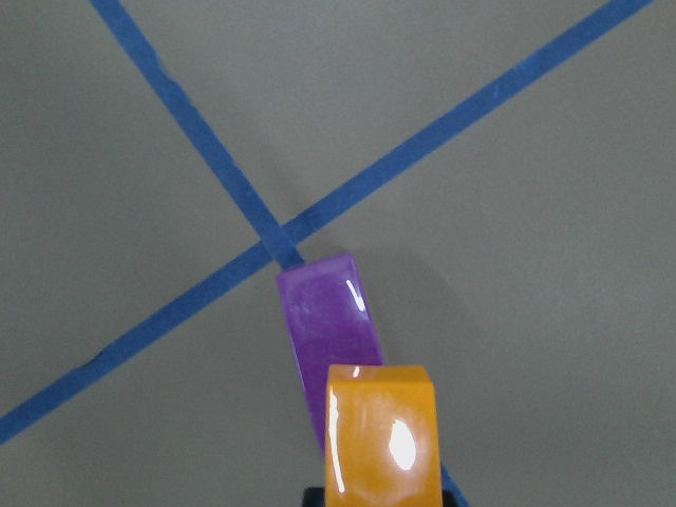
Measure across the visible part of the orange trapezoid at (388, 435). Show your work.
Actual size ≈ 3.1 cm
Opposite edges: (325, 435), (438, 435)
Size in the image = 438 - 325 = 113 px
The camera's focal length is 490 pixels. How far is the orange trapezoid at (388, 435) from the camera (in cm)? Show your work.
Depth = focal length · actual size / size in the image = 490 · 3.1 / 113 = 13.4 cm
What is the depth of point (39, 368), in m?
0.21
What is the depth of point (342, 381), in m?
0.14
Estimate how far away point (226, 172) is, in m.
0.20
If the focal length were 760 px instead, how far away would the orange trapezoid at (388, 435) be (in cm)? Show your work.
Depth = focal length · actual size / size in the image = 760 · 3.1 / 113 = 20.8 cm
